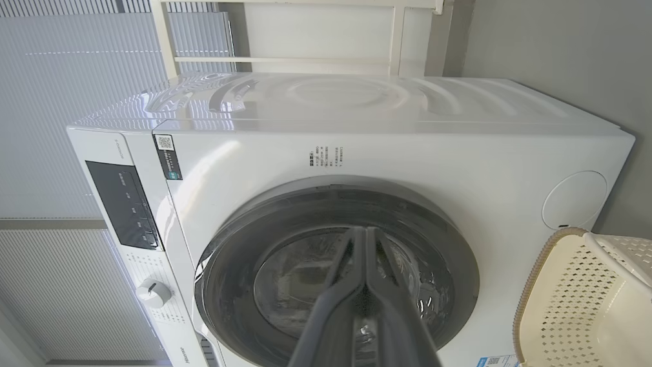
The dark display panel at (124, 205) — depth, in inches? Format: JSON
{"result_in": 18.1}
From this vantage point, how far off is the white knob at (153, 291), in inches? Format: JSON
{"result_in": 20.5}
What distance is there between the white knob at (153, 291) and the dark display panel at (124, 205), in inches? Format: JSON
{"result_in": 6.0}
Depth estimate for the surface at (572, 230), please. Measure in inches. Format: JSON
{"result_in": 15.4}
Could you check which is nearer to the camera, the surface at (31, 50) or the surface at (479, 330)? Format: JSON
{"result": "surface at (479, 330)"}
How far off is the surface at (69, 212) from whoever took this picture, in inches? Format: JSON
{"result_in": 57.9}
